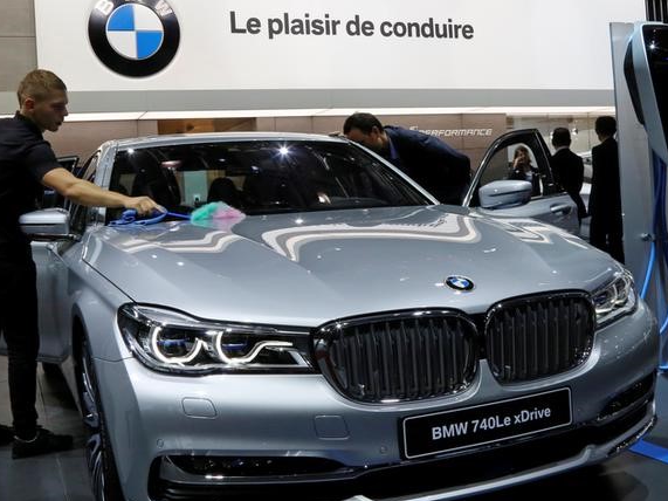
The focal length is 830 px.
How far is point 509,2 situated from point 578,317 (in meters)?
10.3

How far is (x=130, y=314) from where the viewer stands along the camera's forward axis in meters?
2.20

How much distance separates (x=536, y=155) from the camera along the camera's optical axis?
216 inches

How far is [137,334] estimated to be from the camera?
2157 millimetres

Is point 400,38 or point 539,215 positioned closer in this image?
point 539,215

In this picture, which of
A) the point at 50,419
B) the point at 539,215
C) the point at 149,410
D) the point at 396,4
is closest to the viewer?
the point at 149,410

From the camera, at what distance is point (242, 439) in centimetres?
200

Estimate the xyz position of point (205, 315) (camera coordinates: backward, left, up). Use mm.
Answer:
(-2108, 327, -165)

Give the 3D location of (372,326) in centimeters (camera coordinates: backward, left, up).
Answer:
(-210, -10, -19)

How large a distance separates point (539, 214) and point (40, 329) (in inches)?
121

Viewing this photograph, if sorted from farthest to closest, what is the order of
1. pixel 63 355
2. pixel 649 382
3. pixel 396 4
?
pixel 396 4 → pixel 63 355 → pixel 649 382

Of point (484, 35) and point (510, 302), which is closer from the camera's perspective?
point (510, 302)

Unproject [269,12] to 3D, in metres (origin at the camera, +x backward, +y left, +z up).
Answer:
(-10.54, 0.81, 3.01)

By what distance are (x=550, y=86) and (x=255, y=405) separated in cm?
1092

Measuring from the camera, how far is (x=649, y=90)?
3.42 m

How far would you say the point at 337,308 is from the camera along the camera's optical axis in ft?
6.90

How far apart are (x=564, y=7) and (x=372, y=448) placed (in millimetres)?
11384

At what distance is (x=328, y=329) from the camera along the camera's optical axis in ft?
6.78

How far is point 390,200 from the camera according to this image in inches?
140

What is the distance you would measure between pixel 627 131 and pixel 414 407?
213 centimetres

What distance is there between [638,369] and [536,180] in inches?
127

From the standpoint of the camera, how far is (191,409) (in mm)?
2005

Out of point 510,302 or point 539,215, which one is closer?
point 510,302
